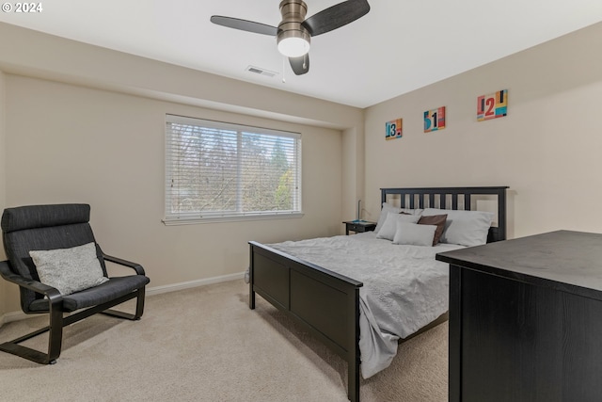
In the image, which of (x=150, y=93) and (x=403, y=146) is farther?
(x=403, y=146)

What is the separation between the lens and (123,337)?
235cm

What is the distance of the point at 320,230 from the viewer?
4.82m

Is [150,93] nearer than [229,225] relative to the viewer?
Yes

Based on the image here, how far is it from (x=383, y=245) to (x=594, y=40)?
261 centimetres

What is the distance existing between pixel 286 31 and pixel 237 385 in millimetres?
2381

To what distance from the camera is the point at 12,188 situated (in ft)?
8.74

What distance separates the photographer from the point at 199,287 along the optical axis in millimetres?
3607

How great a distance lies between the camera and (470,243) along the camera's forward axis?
2.96 meters

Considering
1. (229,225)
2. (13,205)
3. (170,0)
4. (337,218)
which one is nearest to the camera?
(170,0)

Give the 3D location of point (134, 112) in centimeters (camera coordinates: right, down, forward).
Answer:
(-193, -102, 324)

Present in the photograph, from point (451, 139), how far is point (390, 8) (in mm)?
1970

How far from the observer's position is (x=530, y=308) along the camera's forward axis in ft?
2.58

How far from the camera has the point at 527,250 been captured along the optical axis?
111 cm

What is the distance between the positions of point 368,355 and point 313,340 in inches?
31.8

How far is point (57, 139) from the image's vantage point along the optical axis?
284cm

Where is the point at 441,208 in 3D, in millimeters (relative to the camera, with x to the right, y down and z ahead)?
(1794, 96, 3570)

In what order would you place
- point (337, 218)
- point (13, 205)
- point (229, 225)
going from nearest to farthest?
point (13, 205)
point (229, 225)
point (337, 218)

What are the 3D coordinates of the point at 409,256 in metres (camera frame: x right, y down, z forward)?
(0.99, 0.51, 2.56)

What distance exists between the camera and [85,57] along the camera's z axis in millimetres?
2701

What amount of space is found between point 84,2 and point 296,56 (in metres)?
1.68

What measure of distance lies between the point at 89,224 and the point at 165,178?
909 millimetres

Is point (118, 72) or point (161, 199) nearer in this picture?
point (118, 72)
